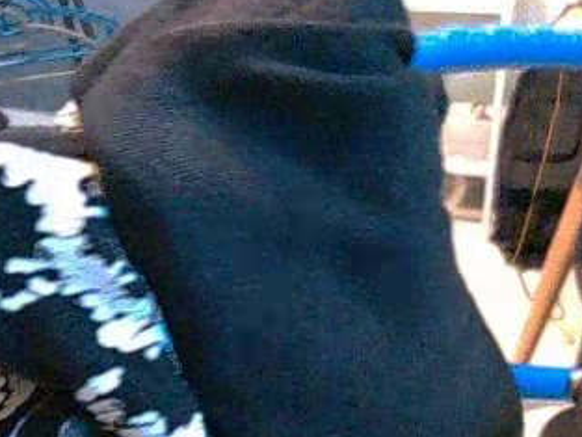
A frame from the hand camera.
From the lens, the spot at (123, 344) is about 8.8 cm away.
Seen from the camera, the spot at (51, 248) lies at a depth of 8.4 cm.
In this image, the depth of the spot at (404, 220) is roughly 10.1 cm.
The photo places the spot at (436, 253) at a depth of 11.2 cm.
The depth of the spot at (369, 361) is 9.7 cm.
Seen from the camera, the spot at (23, 385) lies at a depth of 8.8 cm.
